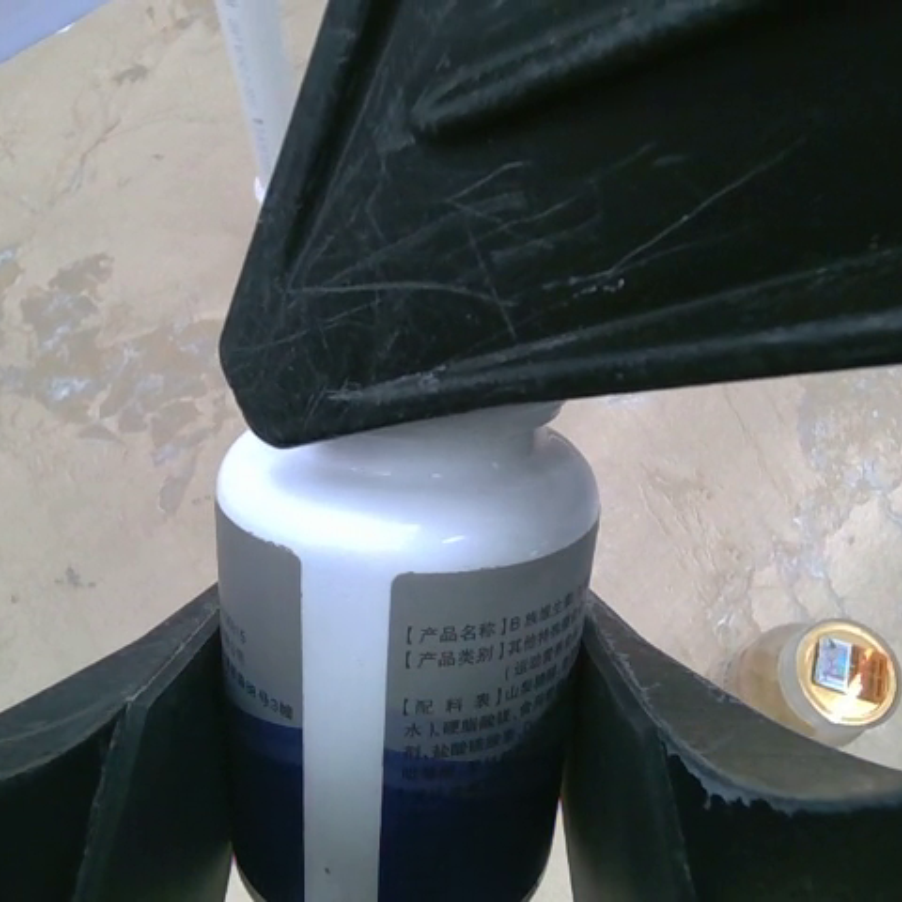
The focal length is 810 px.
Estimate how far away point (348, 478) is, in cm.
9.1
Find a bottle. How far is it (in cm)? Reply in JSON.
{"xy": [404, 534], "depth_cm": 8.8}
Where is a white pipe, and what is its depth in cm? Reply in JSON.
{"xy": [256, 83], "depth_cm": 36.8}
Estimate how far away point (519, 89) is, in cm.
6.0
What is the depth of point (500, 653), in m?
0.094
